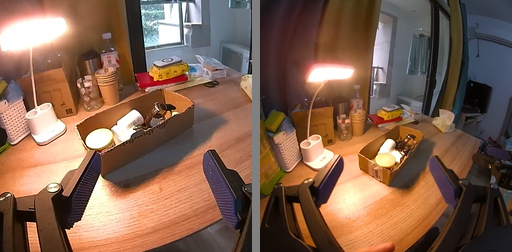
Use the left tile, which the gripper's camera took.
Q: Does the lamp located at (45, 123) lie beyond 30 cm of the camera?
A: yep
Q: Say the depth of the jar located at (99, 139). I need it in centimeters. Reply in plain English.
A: Seen from the camera, the jar located at (99, 139) lies at a depth of 35.2 cm.
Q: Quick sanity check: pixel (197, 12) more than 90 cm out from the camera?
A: yep
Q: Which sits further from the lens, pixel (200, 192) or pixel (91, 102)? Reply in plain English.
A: Between pixel (91, 102) and pixel (200, 192), the more distant from the lens is pixel (91, 102).
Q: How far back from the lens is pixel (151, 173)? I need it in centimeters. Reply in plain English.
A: Pixel (151, 173) is at a depth of 34.7 cm.
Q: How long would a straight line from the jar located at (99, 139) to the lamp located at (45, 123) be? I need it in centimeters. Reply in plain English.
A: The distance from the jar located at (99, 139) to the lamp located at (45, 123) is 24.3 cm.
